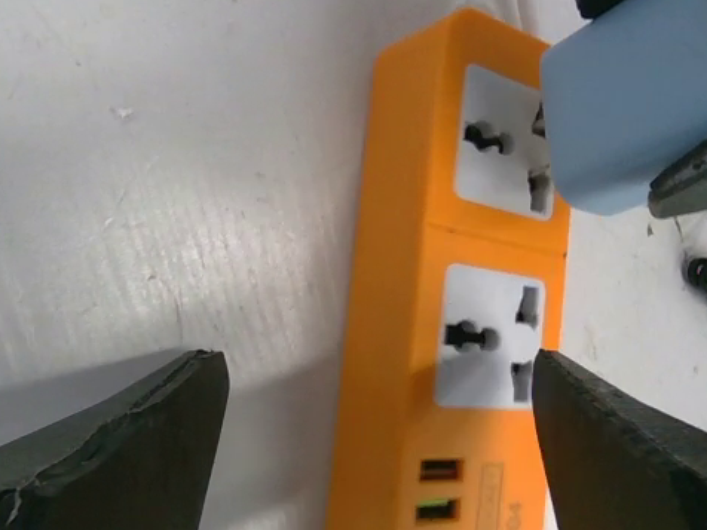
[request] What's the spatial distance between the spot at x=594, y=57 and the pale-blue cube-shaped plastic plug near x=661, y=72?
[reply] The direct distance between the spot at x=594, y=57 and the pale-blue cube-shaped plastic plug near x=661, y=72 works out to 1.8 cm.
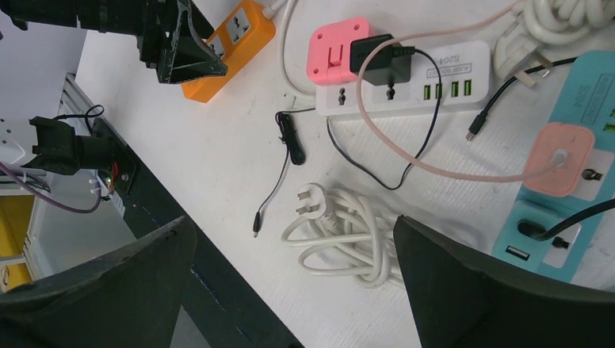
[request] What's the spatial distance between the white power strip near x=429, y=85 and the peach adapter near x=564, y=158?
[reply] The direct distance between the white power strip near x=429, y=85 and the peach adapter near x=564, y=158 works out to 12.6 cm.
